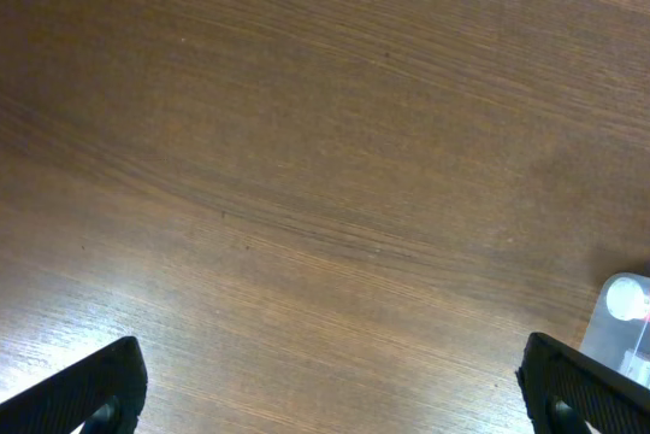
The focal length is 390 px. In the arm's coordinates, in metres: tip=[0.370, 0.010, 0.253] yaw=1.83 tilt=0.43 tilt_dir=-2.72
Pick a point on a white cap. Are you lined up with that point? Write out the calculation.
White cap: pixel (628, 300)
Where the gripper would land: (357, 245)
Offset right in the picture ≈ 0.220 m
Offset up in the picture ≈ -0.038 m
Picture right, in the arm's axes = (cos(yaw), sin(yaw)) = (cos(1.83), sin(1.83)) = (-0.256, 0.967)
Picture up, in the arm's axes = (-sin(yaw), cos(yaw)) = (-0.967, -0.256)
Move = offset right * picture right + offset up * picture up = 0.220 * (-0.256, 0.967) + (-0.038) * (-0.967, -0.256) = (-0.020, 0.222) m
New position = tip + move = (0.370, 0.010) + (-0.020, 0.222) = (0.350, 0.232) m
Length of the move = sqrt((-0.020)^2 + 0.222^2) = 0.223 m
Lined up (within 0.02 m)? 0.223 >= 0.02, so no
